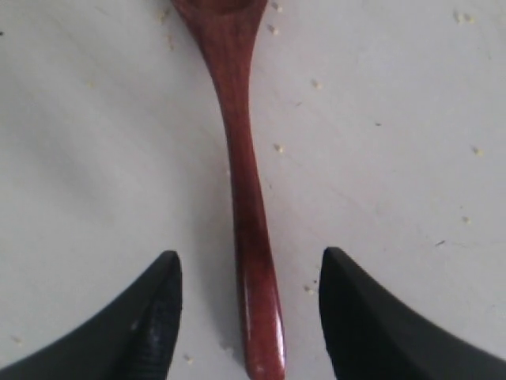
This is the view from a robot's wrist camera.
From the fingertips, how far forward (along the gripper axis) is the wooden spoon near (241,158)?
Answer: Close to 2.7 centimetres.
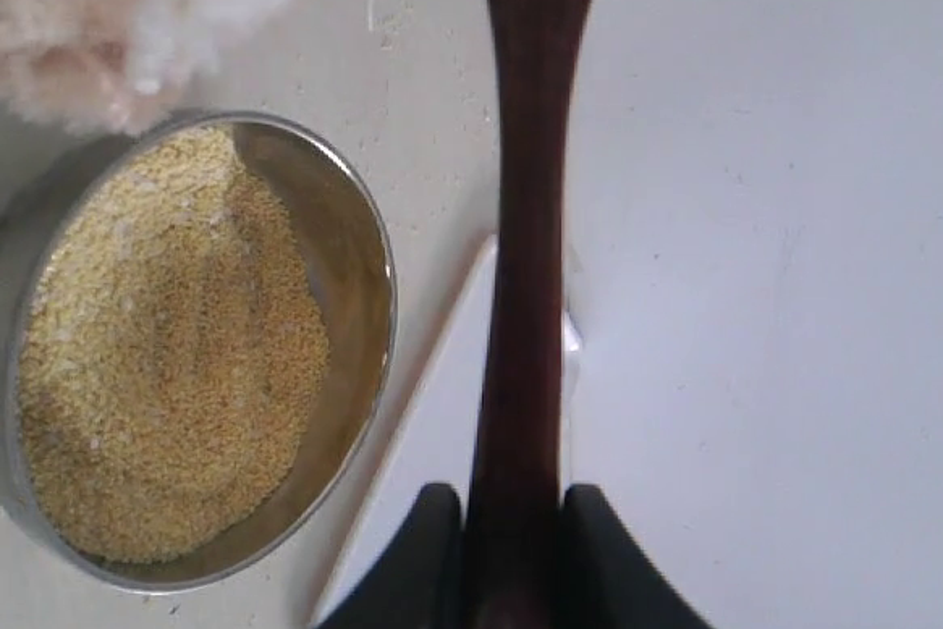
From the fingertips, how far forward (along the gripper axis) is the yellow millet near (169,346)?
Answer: Close to 12.8 centimetres.
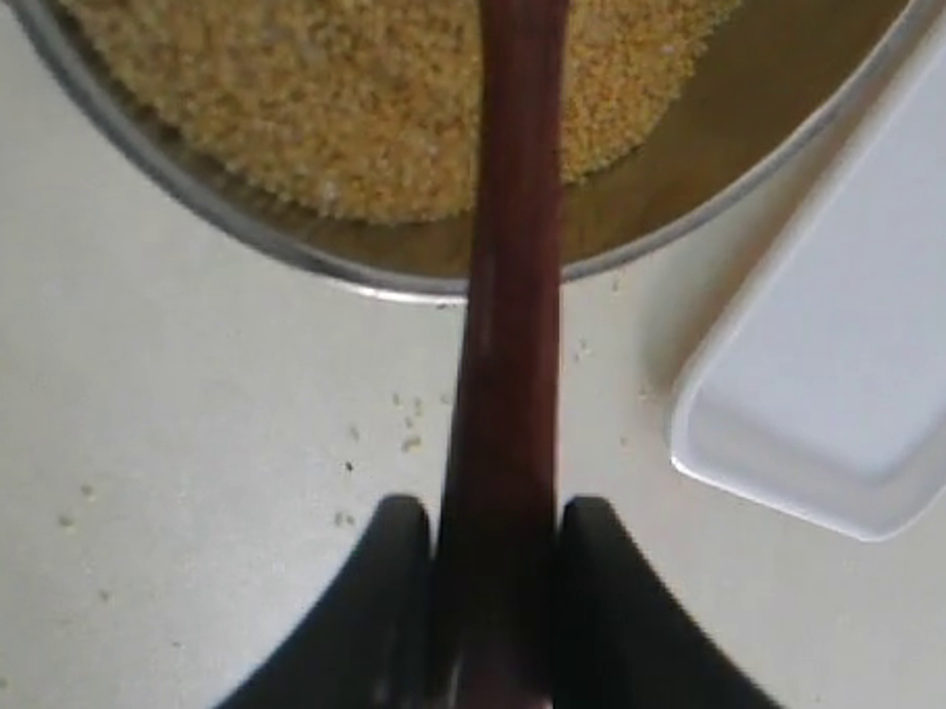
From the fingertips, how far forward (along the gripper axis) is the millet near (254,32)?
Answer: Close to 1.2 centimetres.
